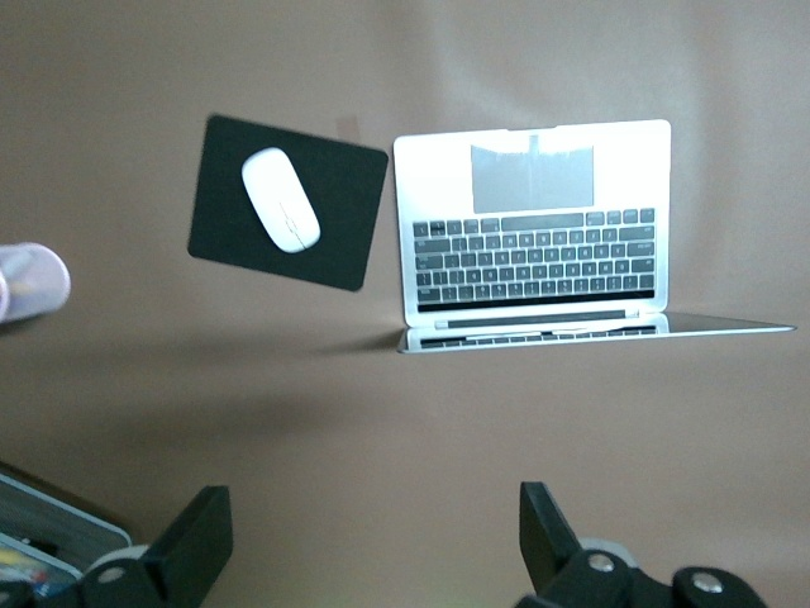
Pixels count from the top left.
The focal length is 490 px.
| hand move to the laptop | 6.0 inches to the right, 4.7 inches up and 15.6 inches forward |
